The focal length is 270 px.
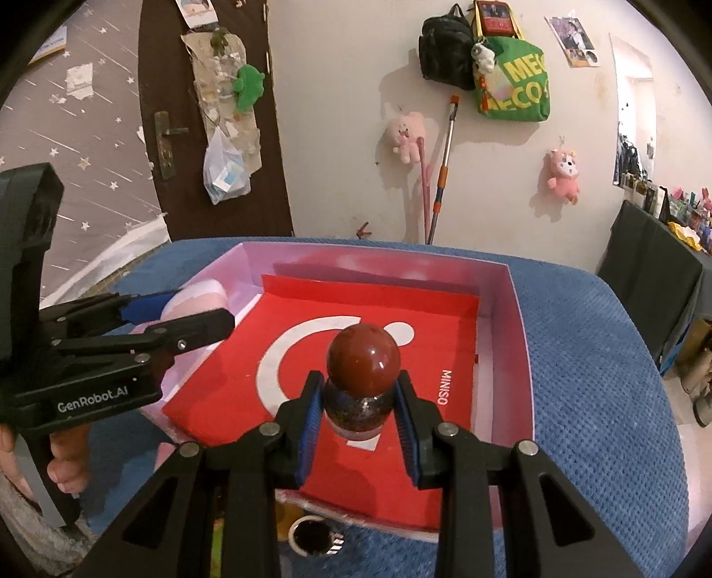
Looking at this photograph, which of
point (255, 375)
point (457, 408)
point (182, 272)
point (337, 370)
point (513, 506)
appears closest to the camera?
point (513, 506)

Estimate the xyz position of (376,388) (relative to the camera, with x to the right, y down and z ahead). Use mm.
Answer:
(7, 27, 91)

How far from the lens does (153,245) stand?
0.654 metres

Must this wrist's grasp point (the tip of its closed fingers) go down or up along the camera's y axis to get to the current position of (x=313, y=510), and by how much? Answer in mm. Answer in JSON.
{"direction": "down", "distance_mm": 67}

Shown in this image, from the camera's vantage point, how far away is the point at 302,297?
0.318m

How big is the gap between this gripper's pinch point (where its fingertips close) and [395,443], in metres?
0.077

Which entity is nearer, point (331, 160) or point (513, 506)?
point (513, 506)

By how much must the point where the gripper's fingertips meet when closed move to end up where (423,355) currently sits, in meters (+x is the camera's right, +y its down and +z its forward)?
(0.059, 0.005, 0.108)

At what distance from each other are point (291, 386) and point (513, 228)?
4.319 ft

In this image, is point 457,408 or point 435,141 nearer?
point 457,408

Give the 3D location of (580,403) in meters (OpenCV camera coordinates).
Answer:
(0.199, 0.084, 0.171)

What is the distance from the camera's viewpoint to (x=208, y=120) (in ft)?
2.423

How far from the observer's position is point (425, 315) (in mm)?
274

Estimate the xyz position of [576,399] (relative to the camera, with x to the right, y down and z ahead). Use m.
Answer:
(0.196, 0.081, 0.175)

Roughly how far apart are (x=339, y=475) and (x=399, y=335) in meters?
0.144

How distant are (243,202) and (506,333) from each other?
1225 mm

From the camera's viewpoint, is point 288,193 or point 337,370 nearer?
point 337,370

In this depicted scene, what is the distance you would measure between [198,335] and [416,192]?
50.83 inches

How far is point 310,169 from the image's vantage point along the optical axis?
130.6 cm

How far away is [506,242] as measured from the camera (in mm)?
1197

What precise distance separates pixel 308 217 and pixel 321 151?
0.401 m

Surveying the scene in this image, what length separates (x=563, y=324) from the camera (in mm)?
252

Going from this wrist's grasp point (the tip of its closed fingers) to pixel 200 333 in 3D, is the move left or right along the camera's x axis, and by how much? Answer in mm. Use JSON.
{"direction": "left", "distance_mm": 82}

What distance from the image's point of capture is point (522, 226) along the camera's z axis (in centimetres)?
111.4

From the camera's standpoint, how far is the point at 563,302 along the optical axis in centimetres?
28.3

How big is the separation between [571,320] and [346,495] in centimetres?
30.6

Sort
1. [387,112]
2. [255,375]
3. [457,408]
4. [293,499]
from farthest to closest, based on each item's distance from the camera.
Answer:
[387,112], [255,375], [457,408], [293,499]
